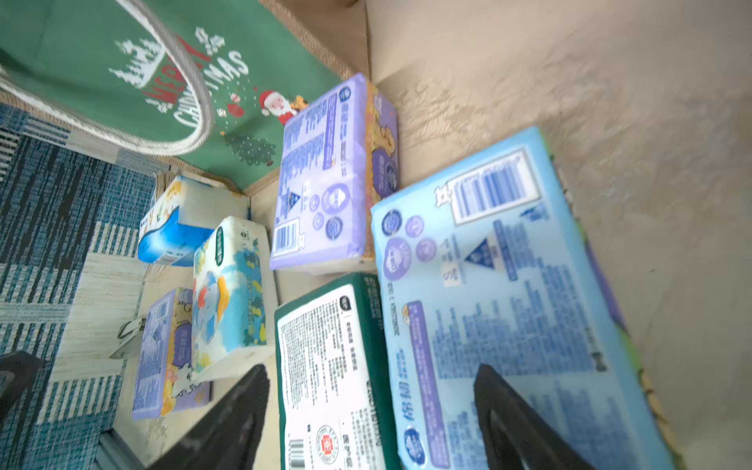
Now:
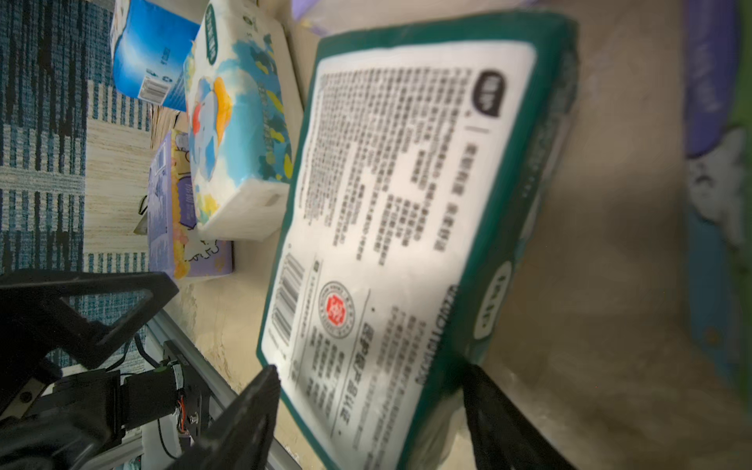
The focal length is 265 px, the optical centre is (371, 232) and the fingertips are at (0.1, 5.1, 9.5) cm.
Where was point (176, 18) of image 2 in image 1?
[196, 228]
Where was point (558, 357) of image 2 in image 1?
out of view
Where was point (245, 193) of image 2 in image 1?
[232, 355]
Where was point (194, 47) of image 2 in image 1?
[205, 246]
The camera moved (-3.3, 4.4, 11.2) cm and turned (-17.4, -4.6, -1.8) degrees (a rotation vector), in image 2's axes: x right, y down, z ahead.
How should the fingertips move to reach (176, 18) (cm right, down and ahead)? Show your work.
Same point in image 1: (196, 228)
Lens distortion: small, but non-square pixels can throw off triangulation
Estimated depth ≈ 19.8 cm
Right of the camera ≈ -14.7 cm
Down from the camera ≈ -15.0 cm
Offset = (right, down, depth) - fingertips = (-14.7, -15.0, 19.8) - (0.1, 5.1, 9.5) = (-14.8, -20.1, 10.3) cm
If I closed now, would that point be between the fingertips? no
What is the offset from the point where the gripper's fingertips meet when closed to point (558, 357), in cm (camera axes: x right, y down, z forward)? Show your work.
Same point in image 1: out of view, so can't triangulate
Estimated depth ≈ 9.6 cm
Right of the camera ≈ 6.8 cm
Down from the camera ≈ 4.2 cm
Offset = (right, down, depth) - fingertips = (6.8, 4.2, 9.6) - (0.1, 5.1, 9.5) = (6.7, -0.9, 0.1) cm
If I closed now, would that point be between the fingertips? no
